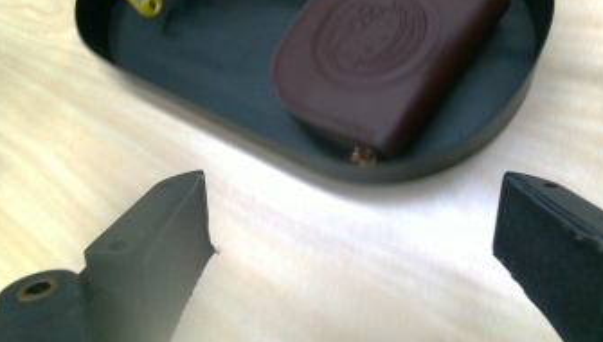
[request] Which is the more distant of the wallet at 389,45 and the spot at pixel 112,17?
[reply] spot at pixel 112,17
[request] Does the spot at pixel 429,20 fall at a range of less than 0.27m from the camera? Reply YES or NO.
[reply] YES
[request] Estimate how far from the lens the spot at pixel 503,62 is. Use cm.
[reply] 18.3
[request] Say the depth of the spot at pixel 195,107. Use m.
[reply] 0.229
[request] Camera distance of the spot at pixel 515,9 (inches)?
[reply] 7.5
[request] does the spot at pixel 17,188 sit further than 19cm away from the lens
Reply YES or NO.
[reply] YES
